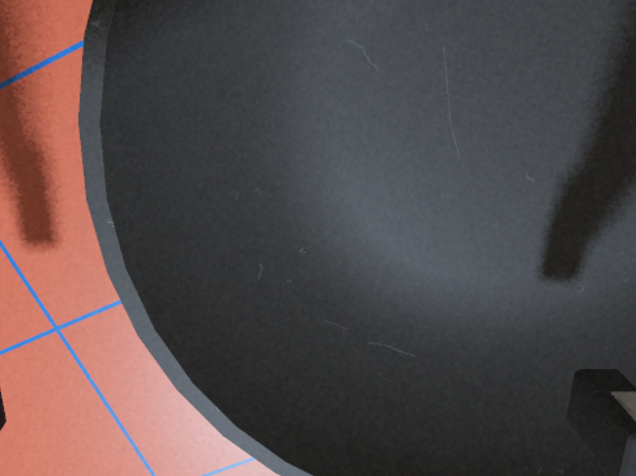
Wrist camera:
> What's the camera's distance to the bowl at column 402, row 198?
Estimated at 11 centimeters.
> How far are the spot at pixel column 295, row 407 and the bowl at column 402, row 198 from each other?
approx 4 centimeters
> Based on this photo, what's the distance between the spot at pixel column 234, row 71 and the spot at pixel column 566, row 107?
6 centimeters or so.
